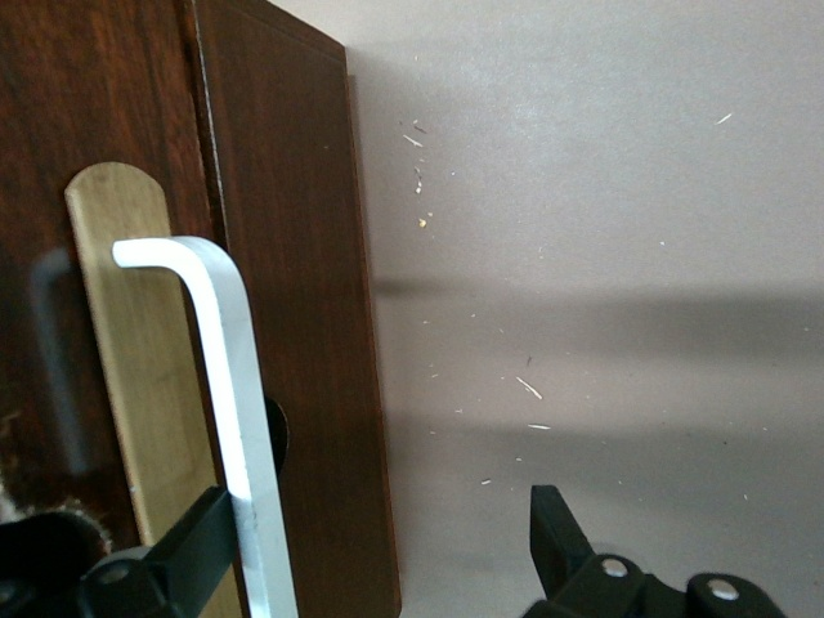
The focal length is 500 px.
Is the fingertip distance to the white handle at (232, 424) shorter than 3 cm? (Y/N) N
